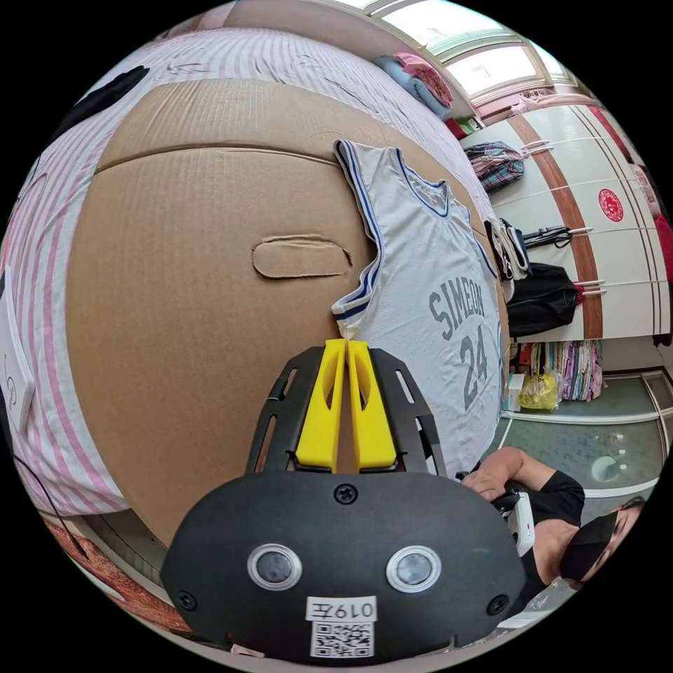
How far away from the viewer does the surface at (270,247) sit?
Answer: The depth is 202 millimeters.
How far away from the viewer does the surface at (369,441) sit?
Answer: The depth is 67 millimeters.
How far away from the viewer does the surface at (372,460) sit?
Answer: The depth is 61 millimeters.
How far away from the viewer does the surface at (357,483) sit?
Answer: The depth is 49 millimeters.
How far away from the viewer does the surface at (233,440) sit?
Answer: The depth is 169 millimeters.
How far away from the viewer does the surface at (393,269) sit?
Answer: The depth is 305 millimeters.
